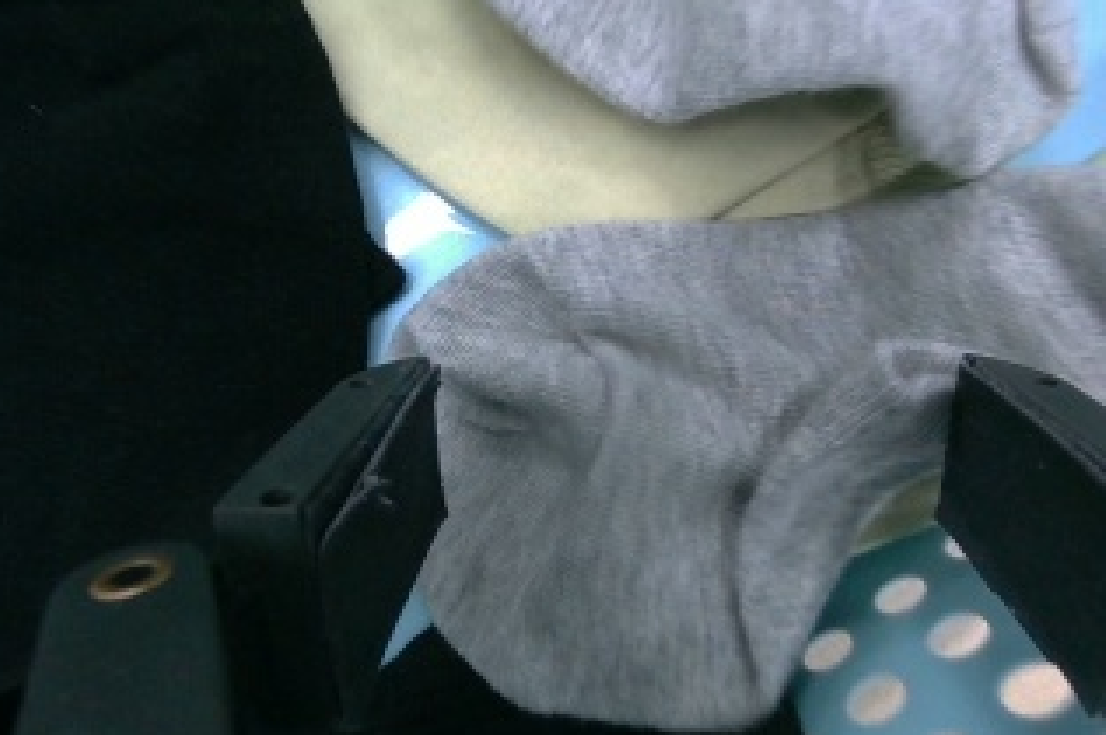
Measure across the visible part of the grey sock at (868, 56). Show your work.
Real size ≈ 8.6 cm
Endpoints: (551, 56), (1072, 56)
Size in pixels = 1072 − 551 = 521 px
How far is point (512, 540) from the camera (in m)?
0.099
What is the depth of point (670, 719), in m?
0.109
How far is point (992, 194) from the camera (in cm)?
12.8
